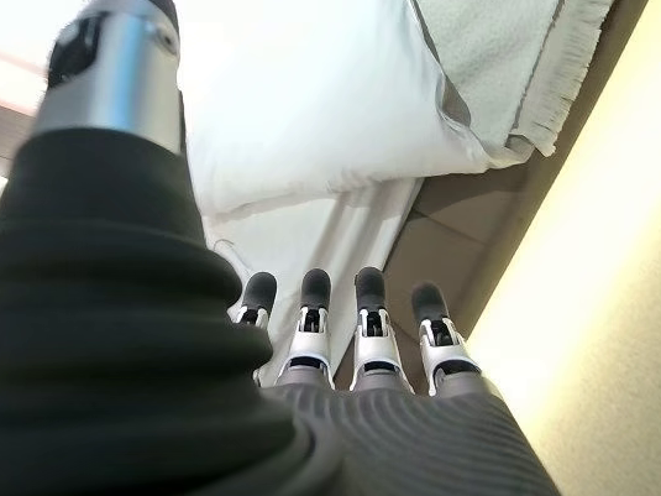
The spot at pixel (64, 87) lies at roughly 0.058 m from the camera.
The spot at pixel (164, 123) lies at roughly 0.064 m from the camera.
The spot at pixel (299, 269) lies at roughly 0.745 m from the camera.
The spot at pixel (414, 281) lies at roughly 0.702 m from the camera.
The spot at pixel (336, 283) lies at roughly 0.754 m from the camera.
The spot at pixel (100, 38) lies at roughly 0.061 m from the camera.
